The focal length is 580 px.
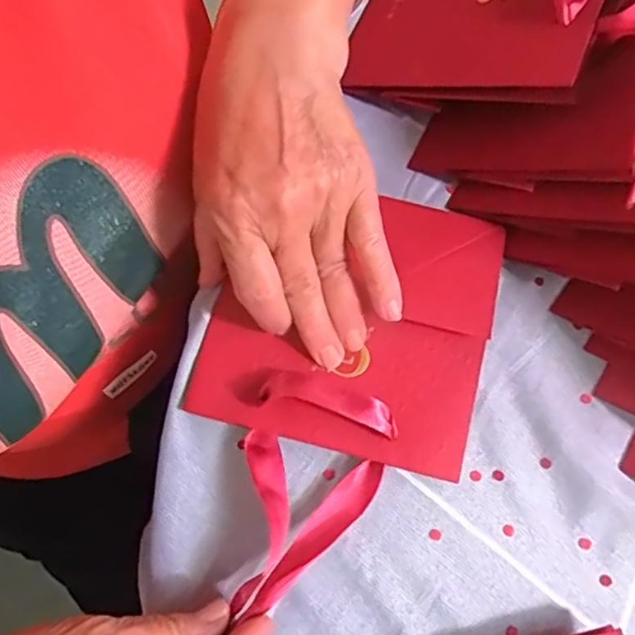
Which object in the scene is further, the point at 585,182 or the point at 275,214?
the point at 585,182

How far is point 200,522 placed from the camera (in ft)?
0.89

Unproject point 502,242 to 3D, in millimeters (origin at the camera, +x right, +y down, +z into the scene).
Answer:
(97, -40, 303)

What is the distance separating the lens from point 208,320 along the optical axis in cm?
29.7

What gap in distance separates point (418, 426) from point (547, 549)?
0.09 metres

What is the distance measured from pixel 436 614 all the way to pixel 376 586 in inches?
1.20

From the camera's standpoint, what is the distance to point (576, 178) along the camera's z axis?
0.907 ft

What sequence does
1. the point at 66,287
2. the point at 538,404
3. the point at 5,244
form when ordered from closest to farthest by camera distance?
the point at 5,244, the point at 66,287, the point at 538,404

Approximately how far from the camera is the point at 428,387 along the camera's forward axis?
0.28 metres

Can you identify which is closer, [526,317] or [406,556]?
[406,556]

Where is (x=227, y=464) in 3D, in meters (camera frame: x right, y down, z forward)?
(-0.044, 0.072, 0.283)

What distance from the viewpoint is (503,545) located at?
0.28m

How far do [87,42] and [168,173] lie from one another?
6.4 centimetres

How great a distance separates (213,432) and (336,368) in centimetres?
6.9

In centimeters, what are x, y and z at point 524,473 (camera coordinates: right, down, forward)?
(10.2, 7.7, 28.4)

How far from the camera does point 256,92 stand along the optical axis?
0.24 m

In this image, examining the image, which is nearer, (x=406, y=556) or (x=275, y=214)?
(x=275, y=214)

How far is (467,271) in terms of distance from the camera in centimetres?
29.7

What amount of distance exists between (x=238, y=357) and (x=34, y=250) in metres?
0.10

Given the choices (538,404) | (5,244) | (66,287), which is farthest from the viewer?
(538,404)

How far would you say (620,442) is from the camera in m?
0.29

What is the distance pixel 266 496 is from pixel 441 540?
0.285 ft

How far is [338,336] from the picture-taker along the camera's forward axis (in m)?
0.28
